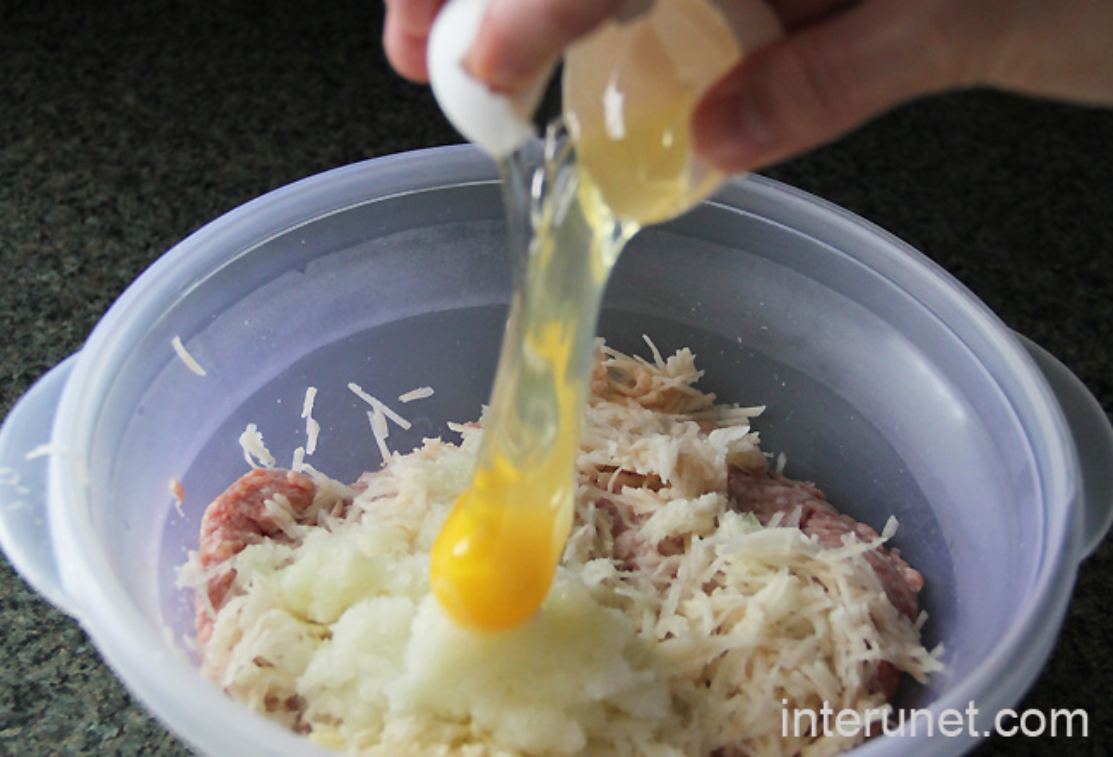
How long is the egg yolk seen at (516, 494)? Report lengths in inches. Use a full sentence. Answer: The overall length of the egg yolk seen at (516, 494) works out to 2.6 inches.
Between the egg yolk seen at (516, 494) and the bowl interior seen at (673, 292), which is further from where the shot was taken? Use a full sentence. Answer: Between the bowl interior seen at (673, 292) and the egg yolk seen at (516, 494), the more distant from the lens is the bowl interior.
